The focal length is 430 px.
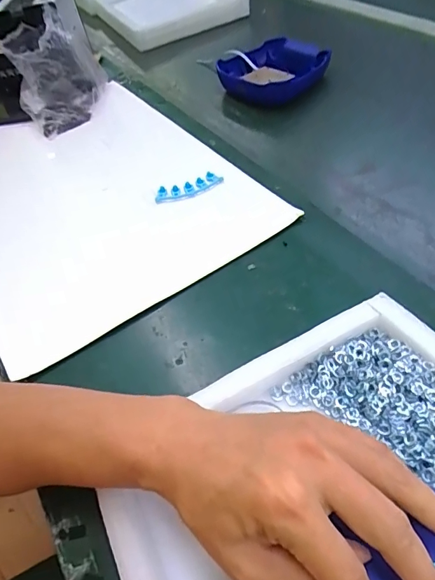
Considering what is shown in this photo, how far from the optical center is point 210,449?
25.3cm

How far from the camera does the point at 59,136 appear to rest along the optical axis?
746 mm

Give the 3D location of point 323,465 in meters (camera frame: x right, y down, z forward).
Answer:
(0.054, 0.090, 0.221)

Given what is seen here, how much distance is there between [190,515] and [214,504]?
2.3 centimetres

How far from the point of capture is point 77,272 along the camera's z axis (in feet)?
3.568

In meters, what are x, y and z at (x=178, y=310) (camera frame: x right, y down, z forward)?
(-0.042, 0.021, 0.458)

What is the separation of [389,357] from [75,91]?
686mm

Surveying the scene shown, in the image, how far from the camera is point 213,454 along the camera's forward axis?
248 mm

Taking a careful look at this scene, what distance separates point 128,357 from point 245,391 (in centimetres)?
13.7

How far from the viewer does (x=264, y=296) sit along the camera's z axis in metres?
0.457

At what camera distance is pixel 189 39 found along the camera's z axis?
3.238 feet

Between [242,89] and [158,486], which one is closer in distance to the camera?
[158,486]

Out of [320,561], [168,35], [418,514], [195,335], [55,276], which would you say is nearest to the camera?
[320,561]

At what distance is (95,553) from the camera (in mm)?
325

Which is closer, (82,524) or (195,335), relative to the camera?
(82,524)

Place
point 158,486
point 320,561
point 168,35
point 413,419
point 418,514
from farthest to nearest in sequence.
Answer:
point 168,35
point 413,419
point 158,486
point 418,514
point 320,561

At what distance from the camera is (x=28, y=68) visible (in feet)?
2.310

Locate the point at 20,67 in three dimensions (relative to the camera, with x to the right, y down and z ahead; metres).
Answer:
(-0.331, -0.373, 0.723)

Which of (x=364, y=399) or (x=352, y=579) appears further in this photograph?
(x=364, y=399)

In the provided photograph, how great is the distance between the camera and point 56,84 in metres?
0.743

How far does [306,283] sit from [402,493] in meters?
0.268

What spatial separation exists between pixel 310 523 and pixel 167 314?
284mm

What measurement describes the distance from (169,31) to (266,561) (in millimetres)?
1008
